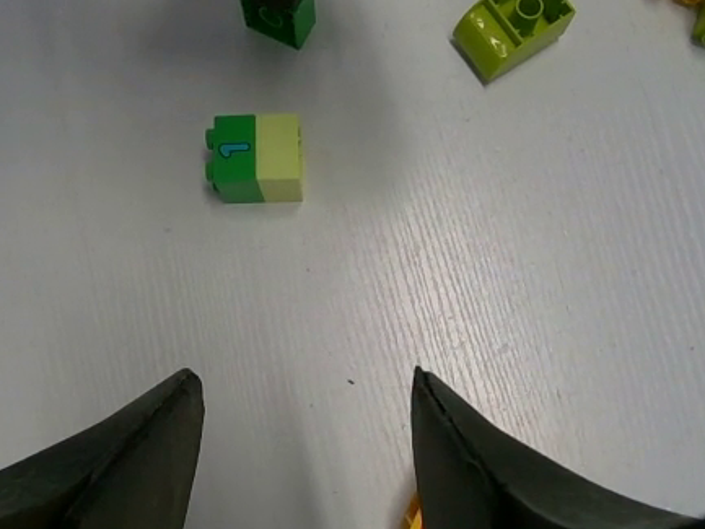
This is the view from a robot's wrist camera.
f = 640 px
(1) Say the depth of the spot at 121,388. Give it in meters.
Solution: 0.296 meters
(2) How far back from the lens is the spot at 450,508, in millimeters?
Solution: 102 millimeters
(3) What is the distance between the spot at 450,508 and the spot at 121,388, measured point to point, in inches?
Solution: 9.1 inches
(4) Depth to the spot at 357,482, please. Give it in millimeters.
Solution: 287 millimeters
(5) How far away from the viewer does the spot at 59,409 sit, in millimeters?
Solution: 293 millimeters
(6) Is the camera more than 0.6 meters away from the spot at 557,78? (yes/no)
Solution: no
